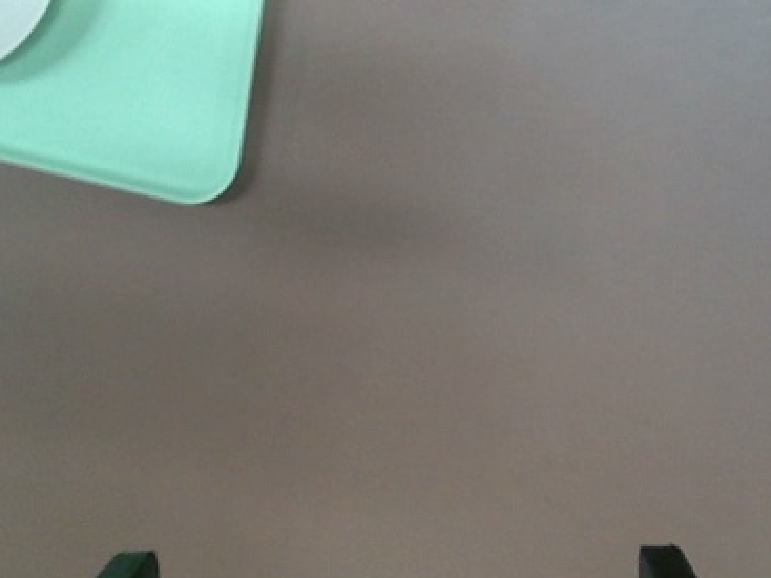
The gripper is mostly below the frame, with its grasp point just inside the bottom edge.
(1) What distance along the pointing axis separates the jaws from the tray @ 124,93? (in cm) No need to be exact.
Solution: 38 cm
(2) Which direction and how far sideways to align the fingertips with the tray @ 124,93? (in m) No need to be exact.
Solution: left: 0.20 m
